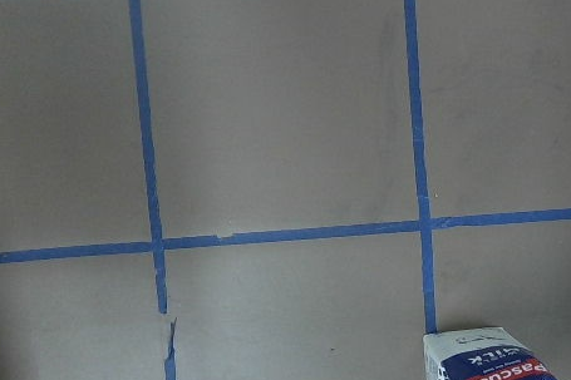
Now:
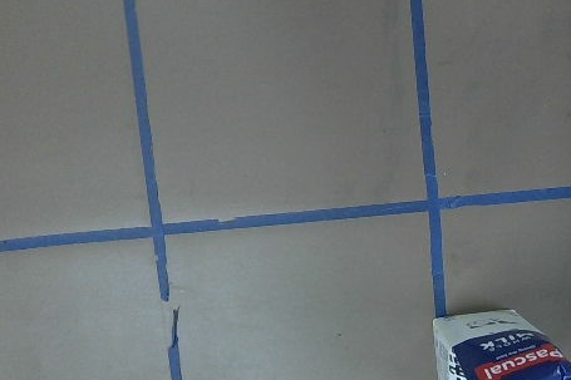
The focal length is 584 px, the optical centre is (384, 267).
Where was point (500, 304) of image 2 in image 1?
[488, 321]
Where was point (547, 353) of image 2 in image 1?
[532, 367]
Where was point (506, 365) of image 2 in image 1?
[493, 378]
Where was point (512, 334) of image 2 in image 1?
[499, 349]
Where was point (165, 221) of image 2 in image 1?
[164, 236]
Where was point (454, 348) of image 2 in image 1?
[444, 362]
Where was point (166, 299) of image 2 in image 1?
[164, 312]
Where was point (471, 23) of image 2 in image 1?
[463, 53]
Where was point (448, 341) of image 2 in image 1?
[438, 356]
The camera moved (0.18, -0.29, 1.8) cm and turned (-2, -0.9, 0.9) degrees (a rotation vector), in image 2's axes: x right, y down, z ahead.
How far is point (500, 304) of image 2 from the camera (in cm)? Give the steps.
Match in image 1: (488, 321)
Lens distortion: small
Corrected for the turn = (488, 321) rotated by (2, 0.9, -0.9) degrees = (498, 299)
Disparity in y = 299 - 304 = -5 px, too small to triangulate
Depth ≈ 52.9 cm
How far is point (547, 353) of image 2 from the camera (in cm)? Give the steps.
Match in image 1: (532, 367)
Lens distortion: small
Corrected for the turn = (532, 367) rotated by (2, 0.9, -0.9) degrees = (542, 344)
Disparity in y = 344 - 353 = -9 px, too small to triangulate
Depth ≈ 36.4 cm
